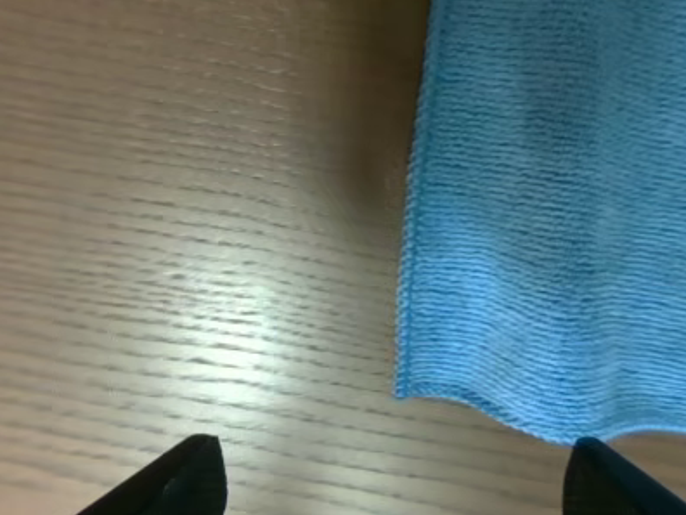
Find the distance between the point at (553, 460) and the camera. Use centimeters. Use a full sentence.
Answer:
The range from the camera to the point at (553, 460) is 18.2 centimeters.
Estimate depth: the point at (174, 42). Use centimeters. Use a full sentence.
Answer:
The point at (174, 42) has a depth from the camera of 15.4 centimeters.
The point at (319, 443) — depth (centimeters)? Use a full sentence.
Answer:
The distance between the lens and the point at (319, 443) is 18.4 centimeters.
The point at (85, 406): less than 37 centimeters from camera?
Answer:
yes
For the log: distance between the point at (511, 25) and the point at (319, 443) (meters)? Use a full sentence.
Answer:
The distance from the point at (511, 25) to the point at (319, 443) is 0.138 meters.
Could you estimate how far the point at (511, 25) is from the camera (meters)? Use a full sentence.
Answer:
The point at (511, 25) has a depth from the camera of 0.145 meters.
